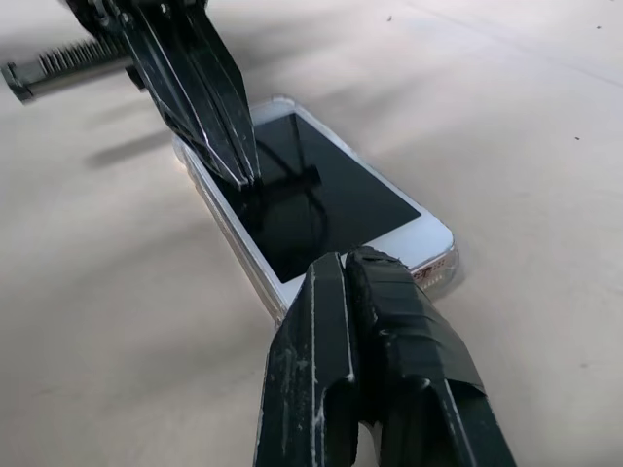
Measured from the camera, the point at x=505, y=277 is 125 millimeters away.
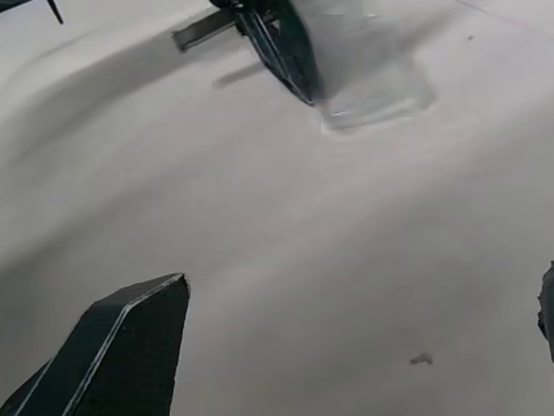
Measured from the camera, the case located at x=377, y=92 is 309 millimeters away.
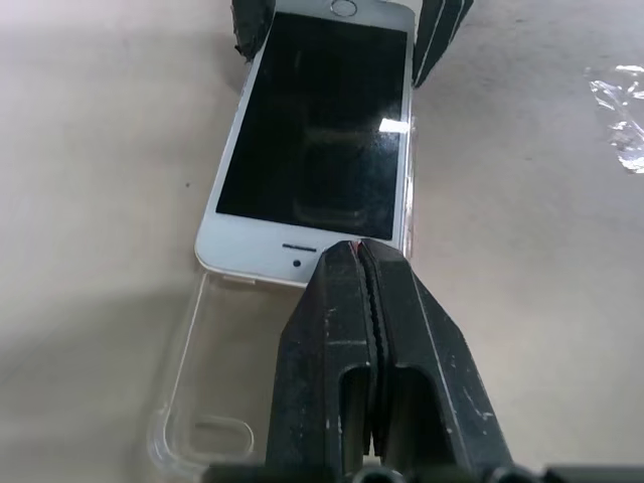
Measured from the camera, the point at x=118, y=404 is 94 millimeters away.
